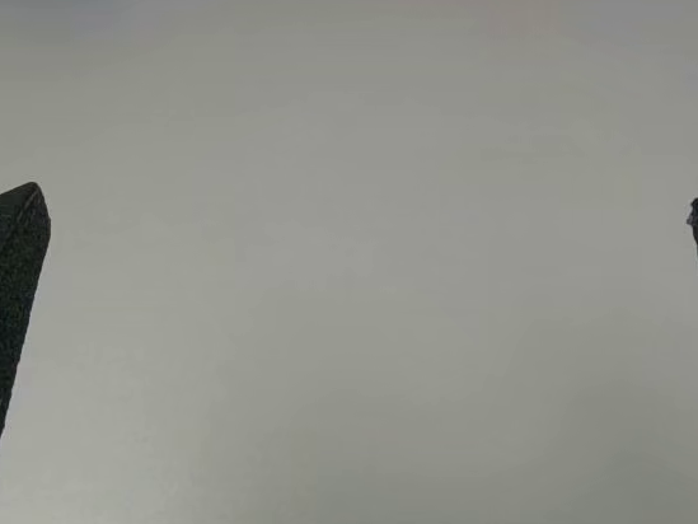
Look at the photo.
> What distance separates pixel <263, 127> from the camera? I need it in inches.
roughly 14.6 in
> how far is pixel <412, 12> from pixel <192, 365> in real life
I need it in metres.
roughly 0.271 m
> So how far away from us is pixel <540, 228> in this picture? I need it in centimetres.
roughly 32.4 cm
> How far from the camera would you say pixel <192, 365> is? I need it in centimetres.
roughly 26.9 cm
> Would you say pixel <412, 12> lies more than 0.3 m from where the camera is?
yep
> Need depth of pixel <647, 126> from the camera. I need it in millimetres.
roughly 376 mm
